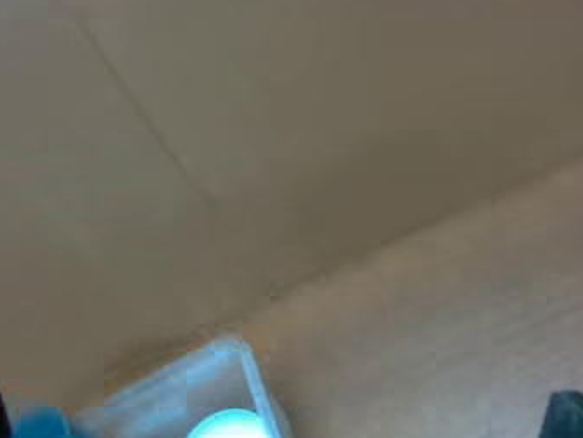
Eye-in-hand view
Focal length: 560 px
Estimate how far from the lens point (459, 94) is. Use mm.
Around 605 millimetres

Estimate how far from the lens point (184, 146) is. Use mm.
Around 556 millimetres

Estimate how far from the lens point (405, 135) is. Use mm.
Around 626 millimetres

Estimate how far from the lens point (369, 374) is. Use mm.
Around 639 millimetres

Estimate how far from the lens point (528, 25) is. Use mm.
Around 567 millimetres

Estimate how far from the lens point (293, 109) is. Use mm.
Around 562 millimetres

